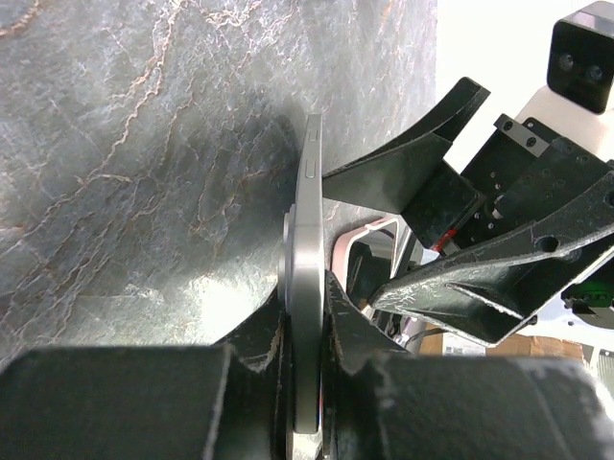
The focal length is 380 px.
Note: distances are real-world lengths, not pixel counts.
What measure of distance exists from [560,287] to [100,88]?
0.20 m

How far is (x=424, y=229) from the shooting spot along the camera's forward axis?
0.26 meters

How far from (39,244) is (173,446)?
0.303 feet

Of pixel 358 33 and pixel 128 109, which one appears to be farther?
pixel 358 33

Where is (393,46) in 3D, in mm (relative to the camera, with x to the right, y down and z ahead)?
(76, -173, 348)

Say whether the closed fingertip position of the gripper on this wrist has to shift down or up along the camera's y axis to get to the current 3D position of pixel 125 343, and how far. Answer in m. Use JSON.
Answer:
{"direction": "down", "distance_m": 0.019}

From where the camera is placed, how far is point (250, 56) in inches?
6.48

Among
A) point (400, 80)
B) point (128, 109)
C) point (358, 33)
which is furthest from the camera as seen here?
point (400, 80)

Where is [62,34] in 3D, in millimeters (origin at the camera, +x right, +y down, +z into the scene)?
(-64, -51, 95)

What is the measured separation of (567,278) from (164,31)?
196 millimetres

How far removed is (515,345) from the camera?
664mm

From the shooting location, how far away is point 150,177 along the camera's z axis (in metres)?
0.13

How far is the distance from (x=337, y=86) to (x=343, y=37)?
0.03 metres

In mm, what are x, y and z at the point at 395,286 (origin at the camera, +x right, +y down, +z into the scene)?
(37, 24, 169)

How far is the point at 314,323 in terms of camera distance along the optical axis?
0.09 m

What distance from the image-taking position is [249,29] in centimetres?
16.1

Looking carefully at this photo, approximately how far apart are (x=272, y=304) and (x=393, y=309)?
87 millimetres

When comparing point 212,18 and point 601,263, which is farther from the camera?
point 601,263

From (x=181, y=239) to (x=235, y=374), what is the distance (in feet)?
0.39

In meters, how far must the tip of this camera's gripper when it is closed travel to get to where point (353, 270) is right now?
0.15

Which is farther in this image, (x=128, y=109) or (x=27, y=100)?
(x=128, y=109)

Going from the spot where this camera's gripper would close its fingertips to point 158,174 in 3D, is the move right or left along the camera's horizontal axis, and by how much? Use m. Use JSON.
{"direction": "left", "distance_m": 0.051}

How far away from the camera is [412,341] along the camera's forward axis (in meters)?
0.63

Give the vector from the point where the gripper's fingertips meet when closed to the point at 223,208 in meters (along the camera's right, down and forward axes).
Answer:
(-0.037, -0.029, 0.013)

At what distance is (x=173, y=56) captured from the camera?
0.417 feet

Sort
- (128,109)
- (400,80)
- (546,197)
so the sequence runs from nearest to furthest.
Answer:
(128,109), (546,197), (400,80)

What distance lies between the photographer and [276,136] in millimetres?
192
